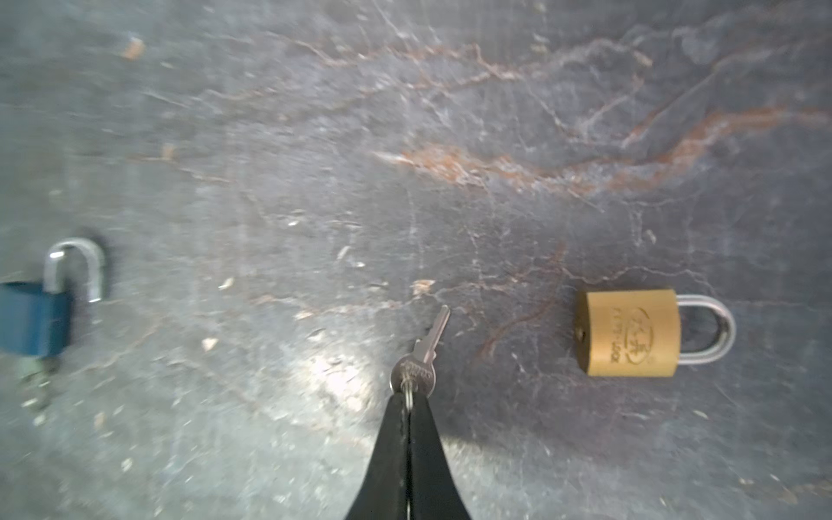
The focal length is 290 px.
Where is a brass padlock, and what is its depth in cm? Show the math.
Position in the image: (628, 323)
Edges: (654, 289), (656, 376)
Span in pixels = √((656 − 654)² + (376 − 289)²) = 87 px
Actual span ≈ 2.4 cm
Distance = focal length × actual span ÷ span in pixels = 290 × 2.4 ÷ 87 = 8.0 cm
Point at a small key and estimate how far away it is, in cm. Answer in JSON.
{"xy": [414, 367], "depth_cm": 10.4}
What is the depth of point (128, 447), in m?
0.13
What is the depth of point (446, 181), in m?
0.10
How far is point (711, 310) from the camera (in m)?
0.09
